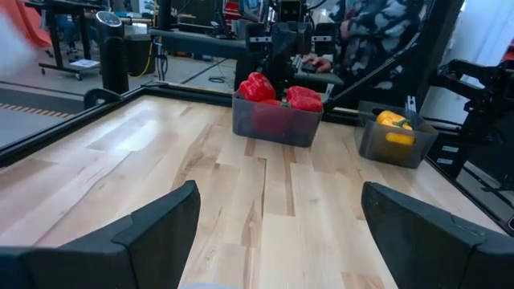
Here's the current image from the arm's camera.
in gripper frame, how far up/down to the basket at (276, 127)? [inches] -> 3.6 down
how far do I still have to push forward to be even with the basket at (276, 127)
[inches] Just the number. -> 17.2
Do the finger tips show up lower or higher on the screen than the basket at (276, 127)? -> lower
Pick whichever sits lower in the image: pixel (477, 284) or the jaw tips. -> pixel (477, 284)
